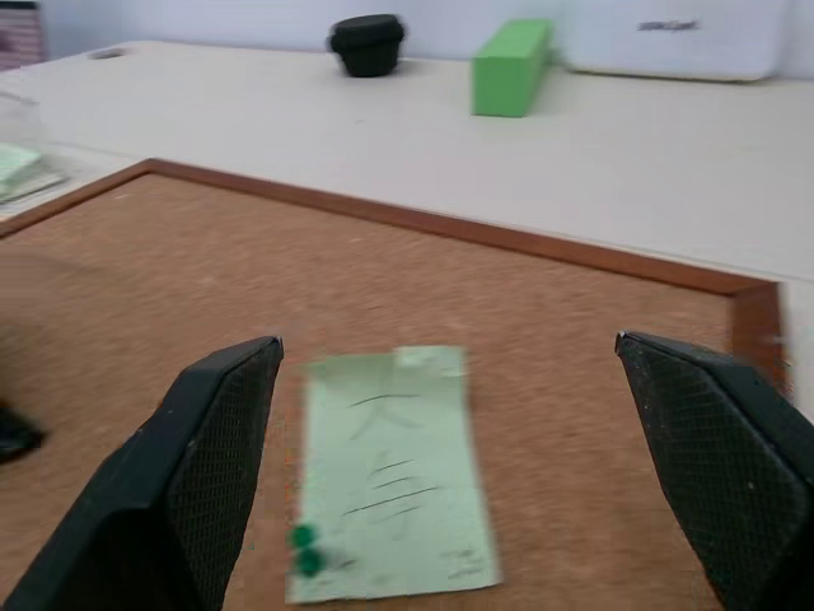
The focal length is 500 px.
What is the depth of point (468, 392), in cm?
16.9
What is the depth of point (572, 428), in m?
0.15
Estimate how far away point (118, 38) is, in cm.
86.0
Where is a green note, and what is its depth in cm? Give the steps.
Position in the image: (394, 477)
Edges: (300, 480), (476, 465)
Apparent size = √((476 - 300)² + (480 - 465)²) = 177 px
Real size ≈ 5.1 cm
Depth = focal length × real size / apparent size = 500 × 5.1 / 177 = 14.4 cm
